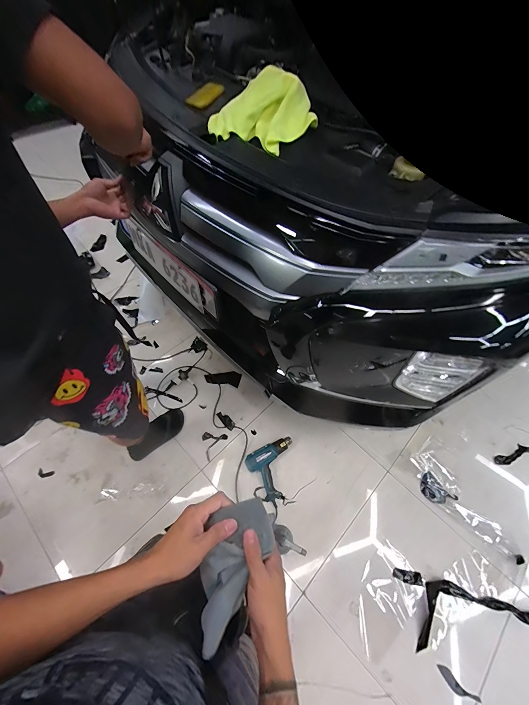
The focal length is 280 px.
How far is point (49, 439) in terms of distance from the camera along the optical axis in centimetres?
137.2

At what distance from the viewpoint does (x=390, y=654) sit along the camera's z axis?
3.362 ft

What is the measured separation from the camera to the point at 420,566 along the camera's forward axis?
1178 mm

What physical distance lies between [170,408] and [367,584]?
1157 mm

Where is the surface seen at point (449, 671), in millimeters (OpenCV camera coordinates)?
(668, 1155, 1023)

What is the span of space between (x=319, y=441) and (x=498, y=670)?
4.167 ft

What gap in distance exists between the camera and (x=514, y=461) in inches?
55.95

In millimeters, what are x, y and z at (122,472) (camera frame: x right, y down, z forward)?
(-661, 558, 1316)

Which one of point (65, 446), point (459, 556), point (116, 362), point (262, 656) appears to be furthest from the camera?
point (65, 446)

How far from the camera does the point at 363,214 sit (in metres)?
0.615

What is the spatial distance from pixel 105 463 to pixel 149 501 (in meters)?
0.289

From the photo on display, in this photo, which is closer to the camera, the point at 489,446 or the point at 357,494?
the point at 357,494

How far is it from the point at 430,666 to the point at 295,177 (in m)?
1.694

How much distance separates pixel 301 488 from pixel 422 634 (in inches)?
25.87

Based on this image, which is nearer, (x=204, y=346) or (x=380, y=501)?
(x=380, y=501)

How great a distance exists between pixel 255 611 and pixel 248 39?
1.629m

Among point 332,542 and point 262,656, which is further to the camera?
point 332,542

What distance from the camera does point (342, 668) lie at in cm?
100.3

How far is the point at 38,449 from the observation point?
135.1cm

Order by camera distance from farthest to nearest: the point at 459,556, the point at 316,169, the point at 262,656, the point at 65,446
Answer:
the point at 65,446 → the point at 459,556 → the point at 316,169 → the point at 262,656

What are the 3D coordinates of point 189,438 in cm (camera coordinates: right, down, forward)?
(-36.9, 42.4, 139.2)

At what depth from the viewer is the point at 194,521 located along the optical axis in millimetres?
357

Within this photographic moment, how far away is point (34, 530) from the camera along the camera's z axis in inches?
47.03
